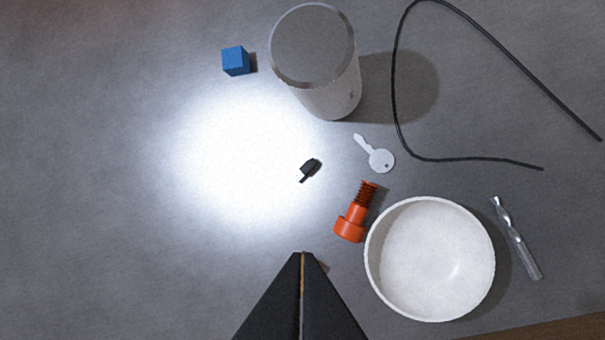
how far is the plug seen at (305, 169) from the bolt seen at (355, 215) in real life
A) 13.0 centimeters
B) 7.1 centimeters
C) 43.2 centimeters
D) 23.7 centimeters
B

Estimate the true distance between the bowl seen at (429, 259) and point (19, 240).
A) 74.3 centimeters
B) 50.8 centimeters
C) 108.7 centimeters
B

is the plug seen at (305, 169) behind point (19, 240) depth-wise
A) Yes
B) No
B

Depth of the can seen at (317, 59) from the viewer?
A) 24.7 centimeters
B) 6.8 centimeters
C) 12.9 centimeters
A

Is the bowl seen at (429, 259) in excess of 60 centimeters from the lens?
A) No
B) Yes
A

How much distance lies between the key seen at (376, 156) and the cube seen at (235, 60), point to point?
A) 9.3 centimeters
B) 18.2 centimeters
B

What's the camera's distance to the bolt seen at (355, 215)?
A) 93.8 centimeters
B) 55.6 centimeters
C) 32.9 centimeters
C

